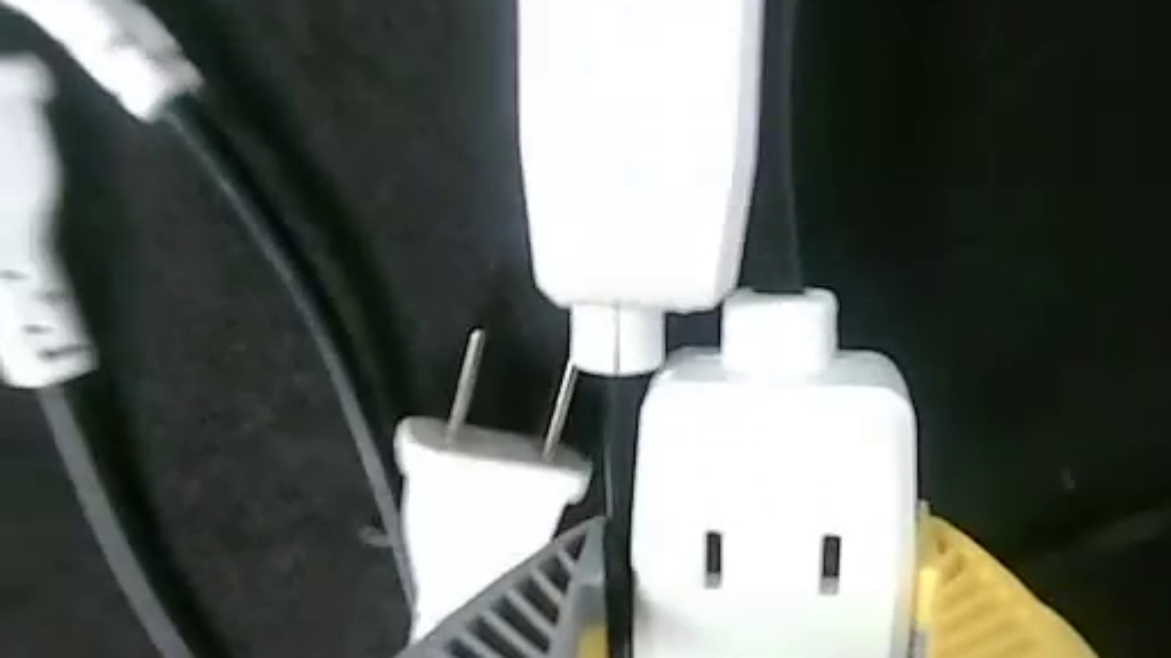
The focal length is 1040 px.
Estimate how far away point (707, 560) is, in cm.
11.1
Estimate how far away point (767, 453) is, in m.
0.106
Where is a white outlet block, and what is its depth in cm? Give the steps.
Position in the image: (774, 462)
Endpoints: (632, 551), (915, 551)
Apparent span = 915 - 632 = 283 px
Real span ~ 3.0 cm
Depth = focal length * real span / apparent span = 1040 * 3.0 / 283 = 11.0 cm
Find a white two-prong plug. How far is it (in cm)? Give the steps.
Position in the image: (490, 492)
Endpoints: (406, 489), (589, 473)
Apparent span = sqrt((589 - 406)**2 + (489 - 473)**2) = 184 px
Real span ~ 2.2 cm
Depth = focal length * real span / apparent span = 1040 * 2.2 / 184 = 12.4 cm
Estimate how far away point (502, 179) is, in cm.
12.6
